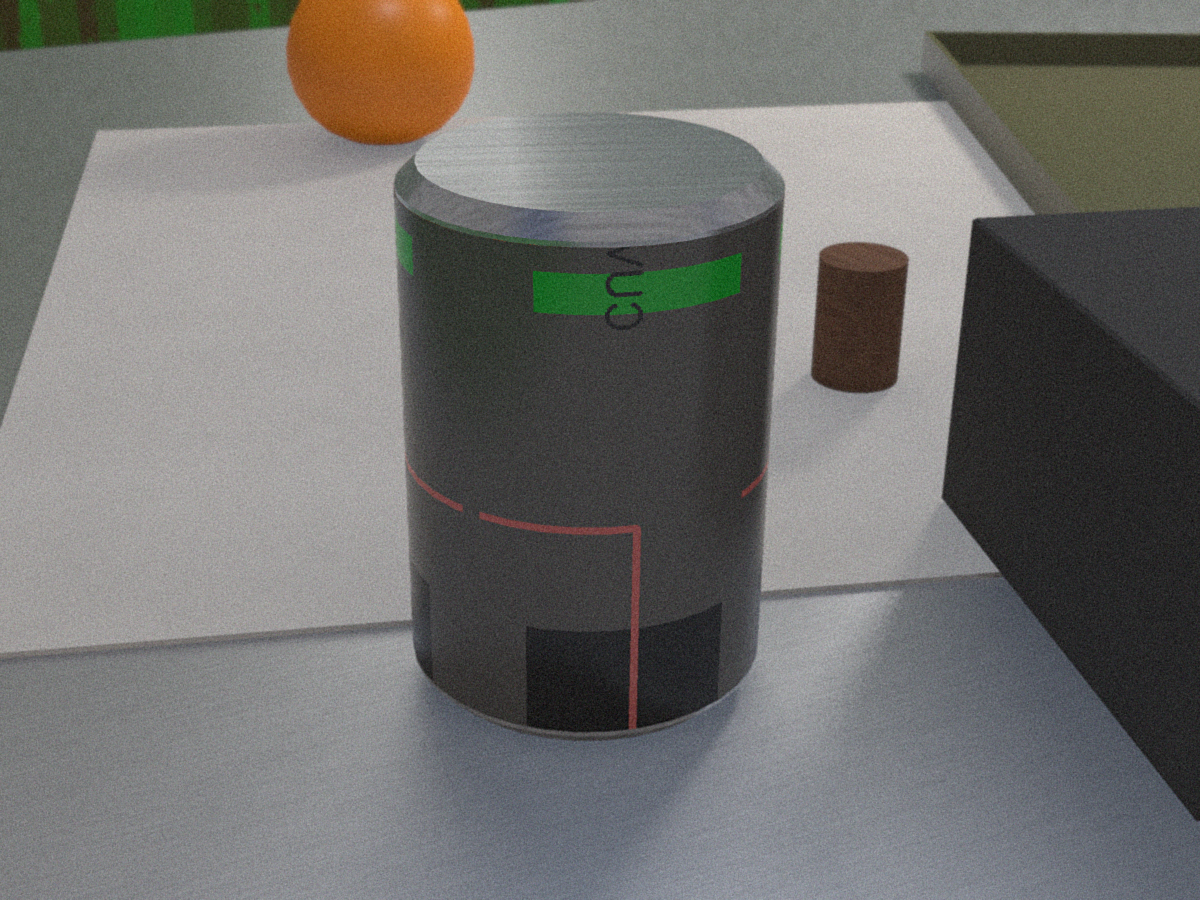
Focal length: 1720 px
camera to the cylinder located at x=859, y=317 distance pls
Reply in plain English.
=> The distance between the lens and the cylinder located at x=859, y=317 is 488 millimeters.
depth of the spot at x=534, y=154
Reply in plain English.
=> The depth at the spot at x=534, y=154 is 326 millimeters.
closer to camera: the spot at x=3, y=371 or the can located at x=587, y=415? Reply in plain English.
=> For the spot at x=3, y=371 versus the can located at x=587, y=415, closer to the camera is the can located at x=587, y=415.
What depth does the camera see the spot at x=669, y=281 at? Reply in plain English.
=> In this image, the depth of the spot at x=669, y=281 is roughly 299 millimeters.
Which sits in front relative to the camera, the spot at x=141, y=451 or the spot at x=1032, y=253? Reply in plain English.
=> Weighing the spot at x=141, y=451 against the spot at x=1032, y=253 for camera distance, the nearer is the spot at x=1032, y=253.
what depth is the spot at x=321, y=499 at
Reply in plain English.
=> The z-distance from the camera to the spot at x=321, y=499 is 435 millimeters.
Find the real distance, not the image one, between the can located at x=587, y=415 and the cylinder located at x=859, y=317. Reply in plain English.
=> distance from the can located at x=587, y=415 to the cylinder located at x=859, y=317 is roughly 199 millimeters
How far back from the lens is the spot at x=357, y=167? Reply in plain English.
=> As far as I can tell, the spot at x=357, y=167 is 695 millimeters from the camera.
